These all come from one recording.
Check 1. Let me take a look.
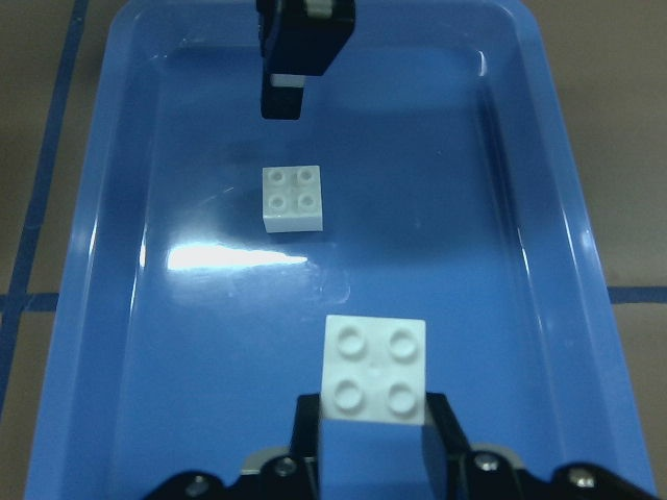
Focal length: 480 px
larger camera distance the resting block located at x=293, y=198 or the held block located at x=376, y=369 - The resting block.
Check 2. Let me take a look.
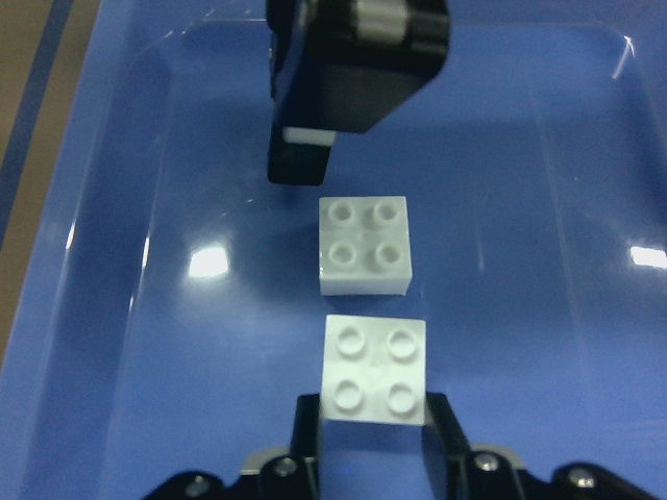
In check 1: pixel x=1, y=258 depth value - 27 centimetres.
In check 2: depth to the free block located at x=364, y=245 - 17 centimetres.
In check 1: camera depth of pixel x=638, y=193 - 29 centimetres.
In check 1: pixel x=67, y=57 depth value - 32 centimetres.
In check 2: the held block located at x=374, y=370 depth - 15 centimetres.
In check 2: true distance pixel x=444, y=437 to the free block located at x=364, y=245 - 7 centimetres.
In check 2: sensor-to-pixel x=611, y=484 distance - 10 centimetres.
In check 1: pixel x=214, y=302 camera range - 26 centimetres.
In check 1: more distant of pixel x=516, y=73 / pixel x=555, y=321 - Pixel x=516, y=73.
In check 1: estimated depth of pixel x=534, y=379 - 25 centimetres.
